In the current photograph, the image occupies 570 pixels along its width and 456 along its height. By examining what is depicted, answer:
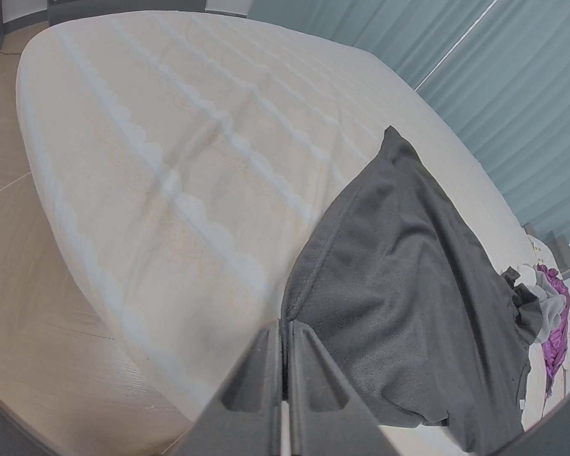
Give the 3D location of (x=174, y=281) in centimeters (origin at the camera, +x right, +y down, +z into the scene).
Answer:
(-6.5, 3.2, 12.1)

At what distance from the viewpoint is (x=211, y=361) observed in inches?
4.39

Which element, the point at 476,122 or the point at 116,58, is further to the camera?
the point at 476,122

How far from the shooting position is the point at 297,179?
20.1 centimetres

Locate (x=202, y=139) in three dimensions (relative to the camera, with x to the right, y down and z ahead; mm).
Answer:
(-71, -75, 172)

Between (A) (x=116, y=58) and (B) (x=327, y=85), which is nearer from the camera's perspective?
(A) (x=116, y=58)

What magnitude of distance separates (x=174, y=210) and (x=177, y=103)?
0.118 metres

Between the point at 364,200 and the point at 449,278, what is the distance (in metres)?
0.150

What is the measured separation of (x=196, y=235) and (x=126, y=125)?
0.374ft

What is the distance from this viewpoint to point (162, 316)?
0.364 feet

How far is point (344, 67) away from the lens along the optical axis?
49.7 cm

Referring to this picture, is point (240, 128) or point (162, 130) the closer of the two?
point (162, 130)

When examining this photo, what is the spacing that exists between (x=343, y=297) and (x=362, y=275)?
0.029 meters

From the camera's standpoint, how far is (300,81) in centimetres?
31.7

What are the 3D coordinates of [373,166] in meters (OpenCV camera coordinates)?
(0.107, -0.073, 0.247)

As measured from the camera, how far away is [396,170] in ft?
0.874

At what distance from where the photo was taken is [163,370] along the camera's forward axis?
0.104 metres

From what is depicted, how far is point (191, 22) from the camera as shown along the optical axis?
277 mm

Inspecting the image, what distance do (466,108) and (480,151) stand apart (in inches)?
12.14

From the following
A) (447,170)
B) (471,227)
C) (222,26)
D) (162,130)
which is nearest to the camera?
(162,130)

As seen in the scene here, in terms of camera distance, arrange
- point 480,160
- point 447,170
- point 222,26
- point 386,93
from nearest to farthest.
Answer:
point 222,26 < point 447,170 < point 386,93 < point 480,160

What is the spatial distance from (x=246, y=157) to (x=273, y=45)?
1.181 feet

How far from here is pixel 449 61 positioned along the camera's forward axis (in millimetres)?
947
